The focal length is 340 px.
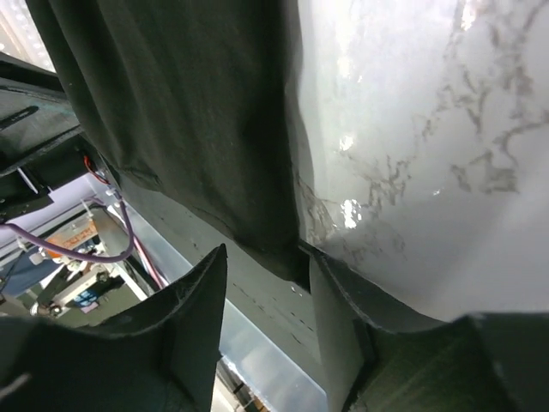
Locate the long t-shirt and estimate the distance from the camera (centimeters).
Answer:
(197, 112), 11.3 centimeters

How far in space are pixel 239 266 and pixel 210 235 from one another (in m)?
0.03

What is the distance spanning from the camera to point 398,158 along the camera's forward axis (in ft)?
0.27

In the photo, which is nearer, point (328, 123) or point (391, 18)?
point (391, 18)

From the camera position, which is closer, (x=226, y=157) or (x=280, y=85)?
(x=280, y=85)

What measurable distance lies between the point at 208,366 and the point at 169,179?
89 mm

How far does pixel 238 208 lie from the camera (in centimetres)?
12.8

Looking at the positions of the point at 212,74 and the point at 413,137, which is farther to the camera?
the point at 212,74

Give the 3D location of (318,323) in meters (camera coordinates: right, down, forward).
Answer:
(0.017, 0.042, 0.122)

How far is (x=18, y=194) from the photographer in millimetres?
363

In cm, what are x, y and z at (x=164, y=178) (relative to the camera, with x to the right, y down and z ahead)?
(-5.3, -1.4, 16.4)

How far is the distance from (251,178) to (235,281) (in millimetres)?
155

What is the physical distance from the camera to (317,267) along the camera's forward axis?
12.2 centimetres

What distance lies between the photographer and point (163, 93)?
122 millimetres

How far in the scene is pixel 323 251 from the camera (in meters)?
0.14

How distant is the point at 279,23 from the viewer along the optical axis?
0.269ft

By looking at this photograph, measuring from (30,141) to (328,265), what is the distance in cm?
21.5

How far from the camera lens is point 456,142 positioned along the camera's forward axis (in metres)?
0.07
